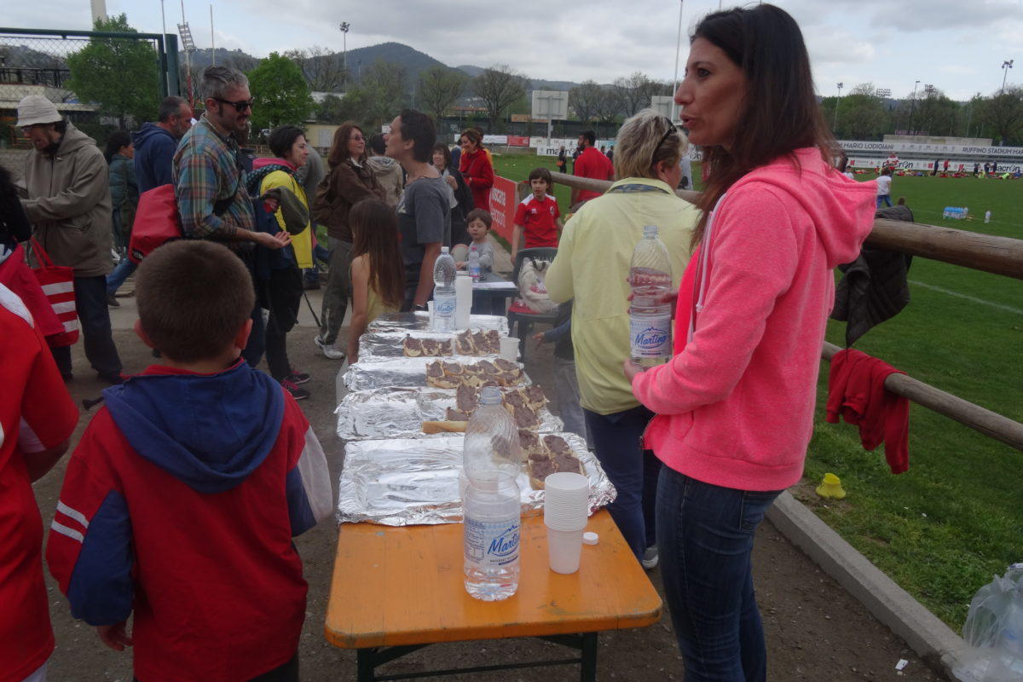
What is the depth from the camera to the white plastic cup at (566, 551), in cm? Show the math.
Edge pixels: (564, 530), (564, 574)
True size across the view ≈ 11.9 cm
Size in pixels = 574 − 530 = 44 px
Focal length ≈ 670 px
Distance from the camera = focal length × true size ÷ size in pixels = 670 × 11.9 ÷ 44 = 181.2 cm
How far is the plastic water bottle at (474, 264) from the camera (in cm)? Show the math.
Edge pixels: (472, 246), (475, 281)
True size across the view ≈ 33.8 cm
Size in pixels = √((475 − 472)² + (281 − 246)²) = 35 px
Distance from the camera = focal length × true size ÷ size in pixels = 670 × 33.8 ÷ 35 = 647.0 cm
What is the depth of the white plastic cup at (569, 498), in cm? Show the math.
Edge pixels: (565, 472), (565, 531)
True size across the view ≈ 15.8 cm
Size in pixels = 531 − 472 = 59 px
Distance from the camera = focal length × true size ÷ size in pixels = 670 × 15.8 ÷ 59 = 179.4 cm
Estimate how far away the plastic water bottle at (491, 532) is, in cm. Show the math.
Edge pixels: (491, 481), (491, 601)
True size across the view ≈ 29.7 cm
Size in pixels = 601 − 481 = 120 px
Distance from the camera = focal length × true size ÷ size in pixels = 670 × 29.7 ÷ 120 = 165.8 cm
